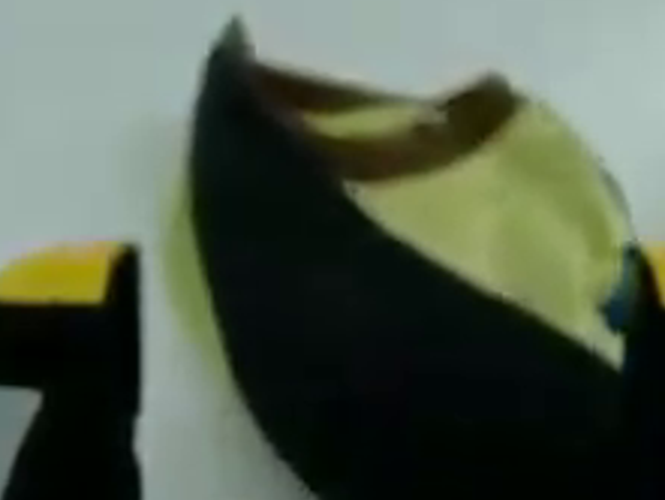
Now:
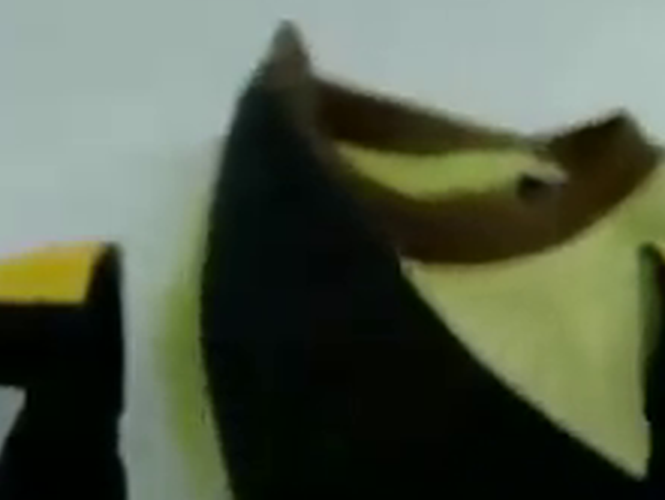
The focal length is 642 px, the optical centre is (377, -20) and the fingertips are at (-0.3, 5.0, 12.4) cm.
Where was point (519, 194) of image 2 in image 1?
[414, 133]
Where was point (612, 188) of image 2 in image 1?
[482, 124]
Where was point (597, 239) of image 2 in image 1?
[476, 160]
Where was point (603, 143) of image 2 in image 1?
[477, 92]
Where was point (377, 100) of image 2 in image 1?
[301, 78]
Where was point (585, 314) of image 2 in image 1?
[474, 215]
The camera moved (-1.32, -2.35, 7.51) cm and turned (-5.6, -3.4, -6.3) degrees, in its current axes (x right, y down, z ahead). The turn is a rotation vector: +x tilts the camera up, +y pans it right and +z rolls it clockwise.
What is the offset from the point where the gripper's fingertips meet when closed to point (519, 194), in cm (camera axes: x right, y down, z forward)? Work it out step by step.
In image 1: (414, 133)
Lens distortion: large, but it mostly cancels out here
With the camera's turn undone = (414, 133) rotated by (5.6, 3.4, 6.3) degrees = (438, 74)
Disparity in y = 74 - 194 = -120 px
Pixels from centre = 74 - (-20) = 94 px
Depth = (focal length · move down - pixels from centre · move ahead) / disparity = (642 · (-2.35) - 94 · 7.51) / (-120) = (-1508.7 - 705.94) / (-120) = -2214.64 / (-120) = 18.5 cm
Right of the camera ≈ 4.3 cm
Down from the camera ≈ 6.5 cm
From the fingertips = (right, down, depth) - fingertips = (4.3, 6.5, 18.5) - (-0.3, 5.0, 12.4) = (4.6, 1.5, 6.1) cm
Between the fingers? no
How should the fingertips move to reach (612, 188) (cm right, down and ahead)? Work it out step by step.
In image 1: (482, 124)
Lens distortion: too large to triangulate
Depth by eye ≈ 18.8 cm
Right of the camera ≈ 7.5 cm
Down from the camera ≈ 6.6 cm
From the fingertips = (right, down, depth) - fingertips = (7.5, 6.6, 18.8) - (-0.3, 5.0, 12.4) = (7.8, 1.6, 6.4) cm
Between the fingers? no
